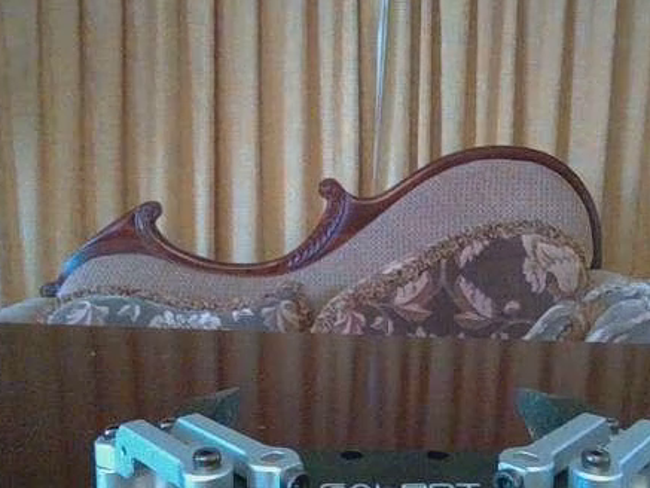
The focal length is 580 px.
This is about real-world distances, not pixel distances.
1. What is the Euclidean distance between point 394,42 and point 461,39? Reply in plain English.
Close to 0.26 m.
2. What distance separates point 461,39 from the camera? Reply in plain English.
Its depth is about 2.19 m.
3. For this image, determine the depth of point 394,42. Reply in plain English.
It's about 2.18 m away.
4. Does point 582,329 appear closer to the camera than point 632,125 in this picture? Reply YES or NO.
YES
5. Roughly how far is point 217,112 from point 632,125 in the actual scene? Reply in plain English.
Straight line: 1.58 m.
